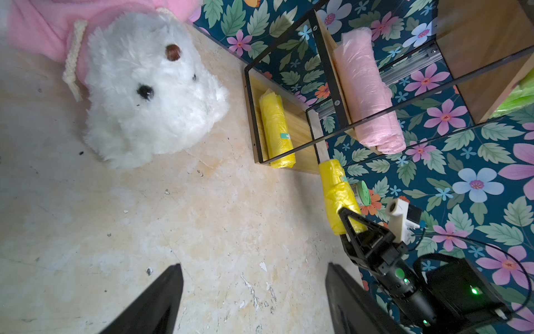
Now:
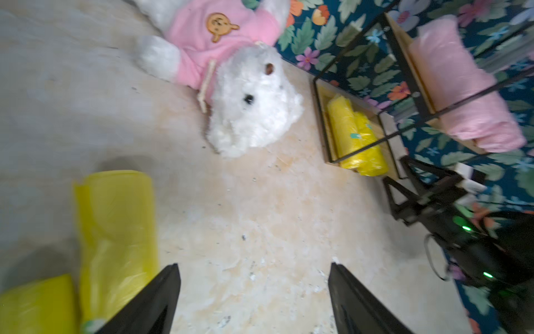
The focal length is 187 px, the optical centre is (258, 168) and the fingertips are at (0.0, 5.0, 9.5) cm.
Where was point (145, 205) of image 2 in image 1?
out of view
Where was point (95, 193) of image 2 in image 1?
out of view
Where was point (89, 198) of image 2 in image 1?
out of view
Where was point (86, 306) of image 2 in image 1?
out of view
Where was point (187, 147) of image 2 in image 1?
[45, 153]
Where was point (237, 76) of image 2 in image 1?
[122, 56]
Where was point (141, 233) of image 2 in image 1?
out of view
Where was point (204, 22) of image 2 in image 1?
out of view
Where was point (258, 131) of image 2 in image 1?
[163, 136]
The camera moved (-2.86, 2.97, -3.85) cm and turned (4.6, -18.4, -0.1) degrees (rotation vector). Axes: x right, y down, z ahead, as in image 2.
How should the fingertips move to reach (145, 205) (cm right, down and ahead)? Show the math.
In image 1: out of view, so can't triangulate
Estimated depth ~ 17.4 cm
Right of the camera ~ -10.5 cm
Down from the camera ~ 3.2 cm
From the fingertips = (right, down, depth) - fingertips = (-10.5, 3.2, 17.4) - (0.0, 5.0, 9.5) = (-10.5, -1.8, 7.9) cm
Between the fingers? no
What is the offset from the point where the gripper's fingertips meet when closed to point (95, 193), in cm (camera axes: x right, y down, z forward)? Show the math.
In image 1: out of view, so can't triangulate
Estimated depth ~ 15.0 cm
Right of the camera = (x - centre x) * depth / focal length = (95 - 258) * 15.0 / 187 = -13.1 cm
Down from the camera = (y - centre y) * depth / focal length = (193 - 168) * 15.0 / 187 = 2.0 cm
From the fingertips = (right, down, depth) - fingertips = (-13.1, 2.0, 15.0) - (0.0, 5.0, 9.5) = (-13.1, -3.0, 5.5) cm
Between the fingers? no
